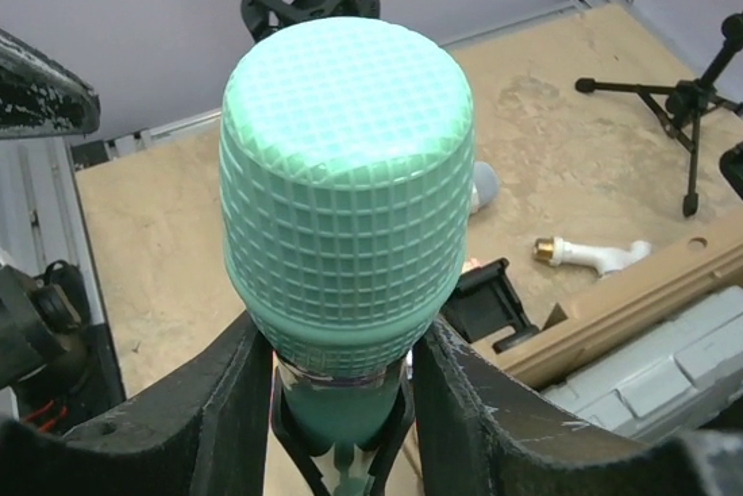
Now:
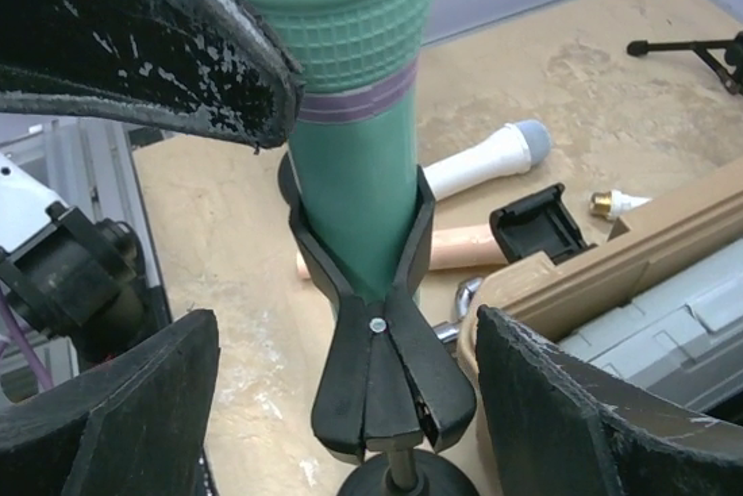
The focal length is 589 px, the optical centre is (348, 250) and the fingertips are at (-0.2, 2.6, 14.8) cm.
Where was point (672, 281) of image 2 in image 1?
[605, 362]
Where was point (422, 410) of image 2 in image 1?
out of view
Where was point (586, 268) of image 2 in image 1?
[527, 359]
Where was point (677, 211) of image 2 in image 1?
[613, 300]
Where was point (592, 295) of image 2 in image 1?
[530, 379]
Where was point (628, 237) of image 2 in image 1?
[566, 326]
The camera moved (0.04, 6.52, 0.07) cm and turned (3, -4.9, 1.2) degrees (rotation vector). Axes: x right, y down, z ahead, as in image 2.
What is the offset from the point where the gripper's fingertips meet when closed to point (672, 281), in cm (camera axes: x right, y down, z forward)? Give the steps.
Match in image 1: (605, 362)
Lens distortion: small
Corrected for the turn = (605, 362) rotated by (-3, 4.9, -1.2) degrees = (674, 394)
Shift in y = 394 - 281 = 113 px
Pixels from centre = 394 - 250 = 144 px
Depth = (focal length * move down - pixels from centre * move ahead) / shift = (589 * 6.52 - 144 * 0.07) / 113 = (3840.28 - 10.08) / 113 = 3830.2 / 113 = 33.9 cm
Right of the camera ~ 18.8 cm
Down from the camera ~ 1.8 cm
Offset = (right, down, depth) - fingertips = (18.8, 1.8, 33.9) - (-0.2, 2.6, 14.8) = (19.0, -0.8, 19.1) cm
Between the fingers? no
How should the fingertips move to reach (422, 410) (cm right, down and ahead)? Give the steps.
Match in image 1: out of view, so can't triangulate
Estimated depth ~ 14.9 cm
Right of the camera = (x - centre x) * depth / focal length = (422 - 348) * 14.9 / 589 = 1.9 cm
Down from the camera = (y - centre y) * depth / focal length = (410 - 250) * 14.9 / 589 = 4.0 cm
Offset = (right, down, depth) - fingertips = (1.9, 4.0, 14.9) - (-0.2, 2.6, 14.8) = (2.1, 1.4, 0.1) cm
Between the fingers? maybe
